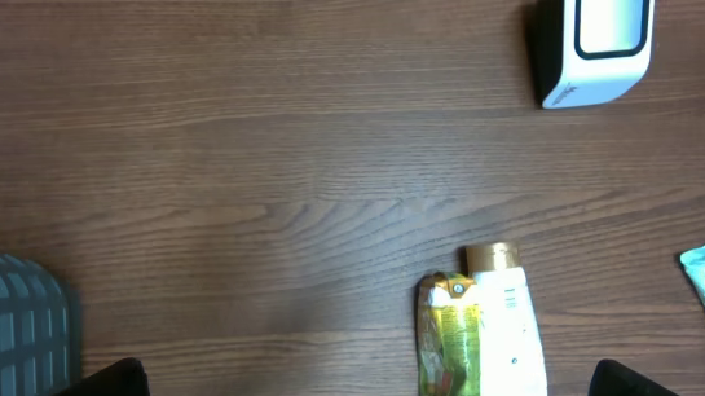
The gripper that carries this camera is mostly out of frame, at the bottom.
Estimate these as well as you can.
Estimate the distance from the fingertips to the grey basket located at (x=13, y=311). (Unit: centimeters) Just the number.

30

